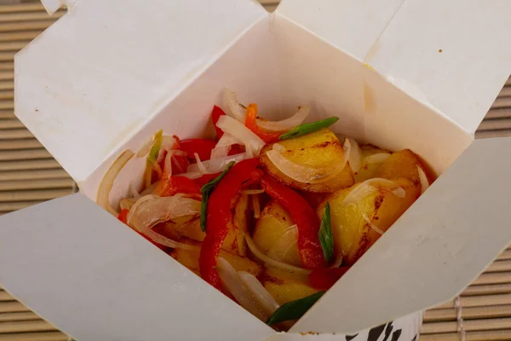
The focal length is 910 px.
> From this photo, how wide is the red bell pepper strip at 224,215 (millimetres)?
roughly 10 millimetres
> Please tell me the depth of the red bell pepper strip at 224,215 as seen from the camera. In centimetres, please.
About 35.0 centimetres from the camera.
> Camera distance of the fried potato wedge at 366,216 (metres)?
Close to 0.347 metres.
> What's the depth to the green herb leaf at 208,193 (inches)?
I'd estimate 14.1 inches.
